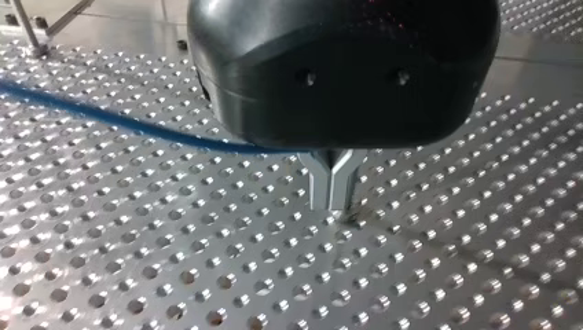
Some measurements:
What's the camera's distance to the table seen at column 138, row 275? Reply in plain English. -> The camera sees the table seen at column 138, row 275 at a depth of 22.0 cm.
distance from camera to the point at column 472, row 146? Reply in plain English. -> From where the picture was taken, the point at column 472, row 146 is about 30.7 cm away.
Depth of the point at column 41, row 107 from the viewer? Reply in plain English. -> Measured from the camera, the point at column 41, row 107 is 31.7 cm away.
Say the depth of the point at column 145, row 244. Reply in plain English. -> The distance from the camera to the point at column 145, row 244 comes out to 23.4 cm.
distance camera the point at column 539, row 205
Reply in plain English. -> The distance from the camera to the point at column 539, row 205 is 26.8 cm.
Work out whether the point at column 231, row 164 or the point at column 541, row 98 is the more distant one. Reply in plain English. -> Of the point at column 231, row 164 and the point at column 541, row 98, the camera is farther from the point at column 541, row 98.
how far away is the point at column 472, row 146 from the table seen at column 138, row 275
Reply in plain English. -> From the table seen at column 138, row 275 to the point at column 472, row 146 it is 24.0 cm.
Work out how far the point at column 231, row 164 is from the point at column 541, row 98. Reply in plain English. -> A string stretched from the point at column 231, row 164 to the point at column 541, row 98 would measure 26.8 cm.
